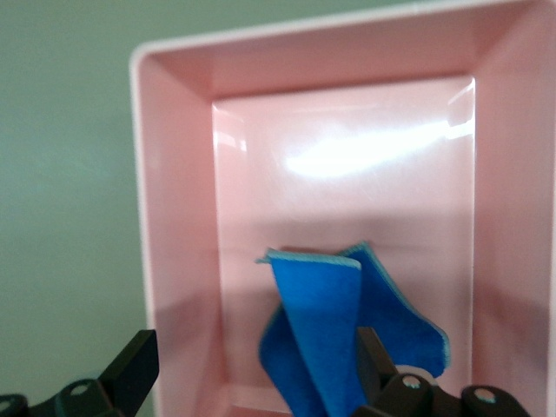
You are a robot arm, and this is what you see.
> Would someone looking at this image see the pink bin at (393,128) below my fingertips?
No.
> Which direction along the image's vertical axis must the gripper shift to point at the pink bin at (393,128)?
Up from the camera's view.
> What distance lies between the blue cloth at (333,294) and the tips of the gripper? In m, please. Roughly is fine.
0.08 m from the fingertips.
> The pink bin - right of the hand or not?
Yes.
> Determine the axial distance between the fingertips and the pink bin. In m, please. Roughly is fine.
0.12 m from the fingertips.
